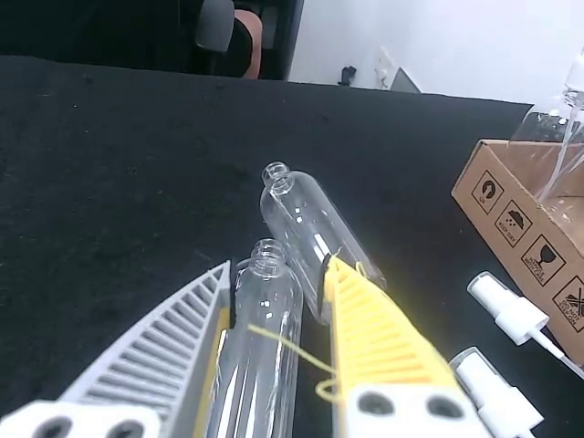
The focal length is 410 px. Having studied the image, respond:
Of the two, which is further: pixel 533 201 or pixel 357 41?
pixel 357 41

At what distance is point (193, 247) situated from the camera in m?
0.25

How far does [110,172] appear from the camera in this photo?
28.7cm

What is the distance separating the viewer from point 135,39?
1.982 feet

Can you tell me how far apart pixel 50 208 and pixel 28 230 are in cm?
2.0

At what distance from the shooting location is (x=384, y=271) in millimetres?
265

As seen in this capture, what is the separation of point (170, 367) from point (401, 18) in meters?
1.60

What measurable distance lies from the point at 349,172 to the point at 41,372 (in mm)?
244

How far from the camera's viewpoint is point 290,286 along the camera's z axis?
230 mm

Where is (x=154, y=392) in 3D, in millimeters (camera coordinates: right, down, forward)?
(-24, 34, 80)

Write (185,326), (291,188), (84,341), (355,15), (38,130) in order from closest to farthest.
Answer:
(185,326)
(84,341)
(291,188)
(38,130)
(355,15)

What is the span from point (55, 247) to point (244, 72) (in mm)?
752

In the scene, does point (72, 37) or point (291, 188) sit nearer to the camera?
point (291, 188)

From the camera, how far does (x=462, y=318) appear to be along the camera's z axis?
9.77 inches

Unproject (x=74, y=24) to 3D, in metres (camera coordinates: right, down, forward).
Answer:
(-0.283, -0.261, 0.570)

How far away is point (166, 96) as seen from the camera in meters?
0.37

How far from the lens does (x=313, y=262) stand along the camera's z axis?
219 millimetres

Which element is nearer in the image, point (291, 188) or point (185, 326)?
point (185, 326)

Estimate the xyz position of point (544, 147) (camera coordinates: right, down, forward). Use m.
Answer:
(0.183, -0.047, 0.290)

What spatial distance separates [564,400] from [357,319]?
0.618 feet

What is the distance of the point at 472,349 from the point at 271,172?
0.496 feet

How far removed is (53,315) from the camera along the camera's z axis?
0.683ft

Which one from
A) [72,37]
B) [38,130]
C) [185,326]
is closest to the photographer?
[185,326]
